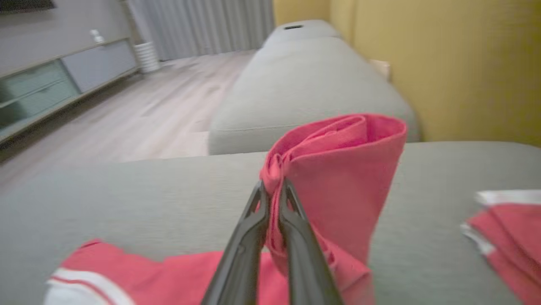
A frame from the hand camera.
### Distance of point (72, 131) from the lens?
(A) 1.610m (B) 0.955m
A

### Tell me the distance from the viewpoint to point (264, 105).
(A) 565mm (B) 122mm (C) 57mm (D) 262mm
A

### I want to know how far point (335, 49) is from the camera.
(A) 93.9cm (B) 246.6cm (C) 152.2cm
A

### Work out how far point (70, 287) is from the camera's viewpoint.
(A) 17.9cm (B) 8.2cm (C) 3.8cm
A

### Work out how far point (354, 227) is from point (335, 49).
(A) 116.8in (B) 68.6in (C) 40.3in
C

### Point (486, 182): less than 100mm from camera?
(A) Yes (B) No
B

